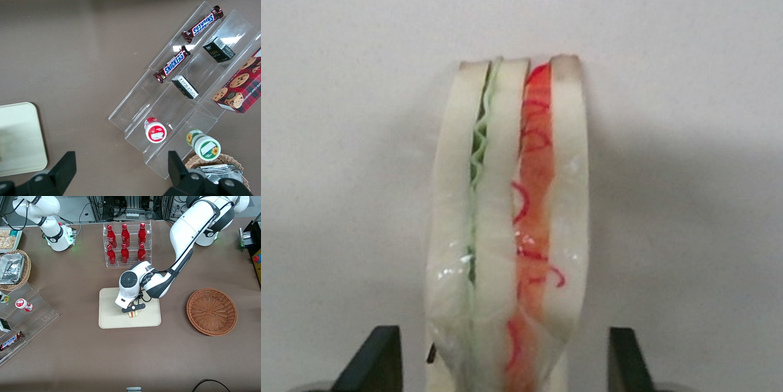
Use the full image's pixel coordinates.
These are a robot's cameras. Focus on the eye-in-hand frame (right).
**Align with the tray at (267,114): left or right?**
Left.

**How big is the gap between the gripper tips and the sandwich at (510,280)?**
0.025 m.

**Project the fingertip-to-tray at (267,114) vector onto the approach axis: how long is it?**
0.061 m.

**vertical distance from gripper axis to the tray at (267,114) (end-effector frame)?**
0.068 m up.

